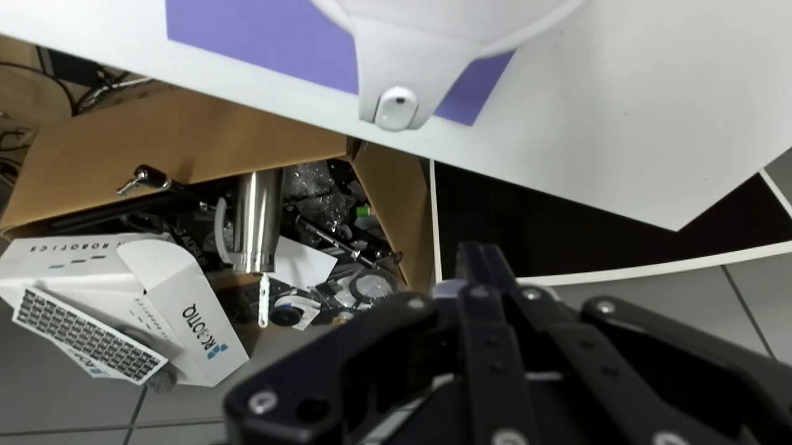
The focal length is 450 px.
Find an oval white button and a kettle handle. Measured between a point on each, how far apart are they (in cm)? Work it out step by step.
Oval white button: at (396, 112), depth ≈ 20.1 cm
Kettle handle: at (411, 68), depth ≈ 17.8 cm
Offset across the image ≈ 1.3 cm
Depth offset = 20.1 - 17.8 = 2.3 cm
Straight-line distance = √(offset across the image² + depth offset²) = √(1.3² + 2.3²) = 2.6 cm
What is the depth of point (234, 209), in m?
0.860
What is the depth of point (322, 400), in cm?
8.7
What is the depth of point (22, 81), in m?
1.206
